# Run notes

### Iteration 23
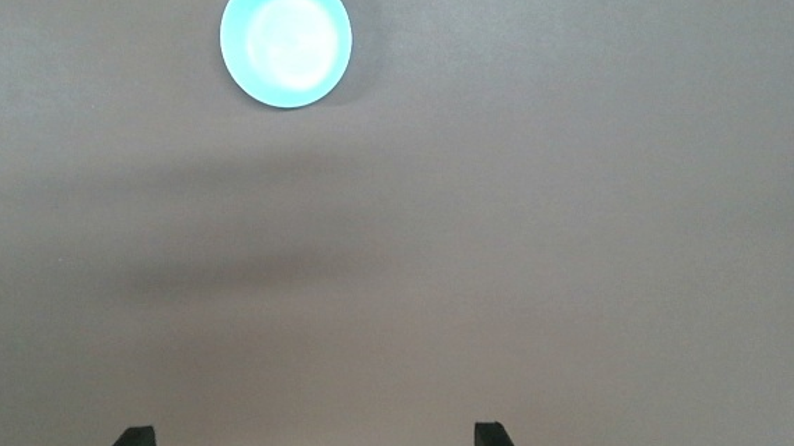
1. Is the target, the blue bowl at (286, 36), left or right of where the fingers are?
left

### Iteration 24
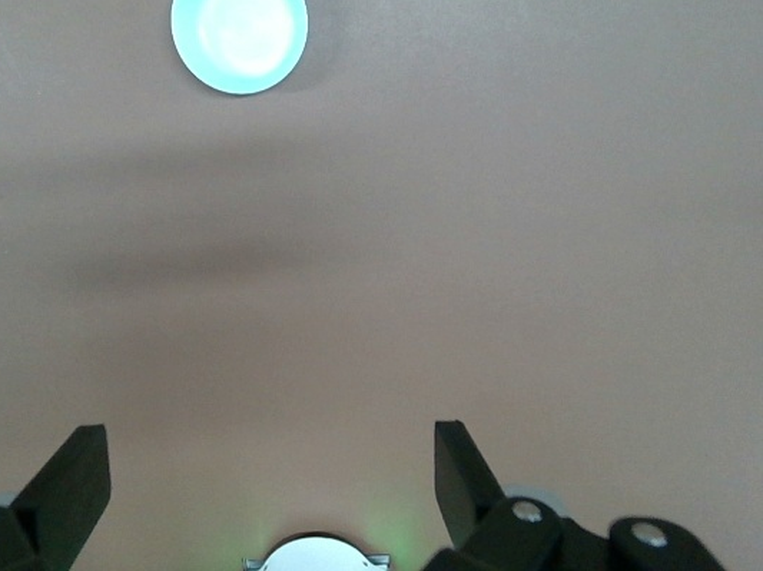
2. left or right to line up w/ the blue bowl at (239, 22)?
left

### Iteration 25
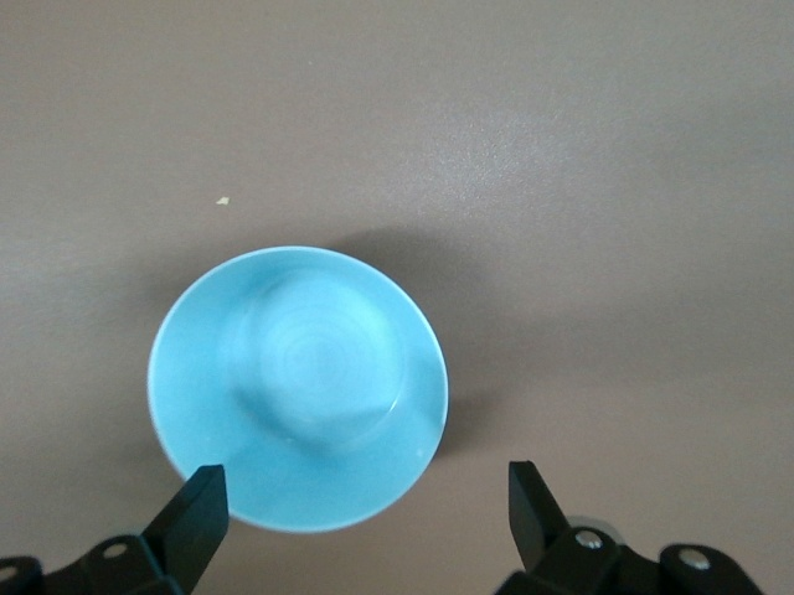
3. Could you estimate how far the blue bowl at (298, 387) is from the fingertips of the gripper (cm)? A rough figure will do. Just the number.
9
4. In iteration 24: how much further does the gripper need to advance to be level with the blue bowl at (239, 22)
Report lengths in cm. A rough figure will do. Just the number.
38
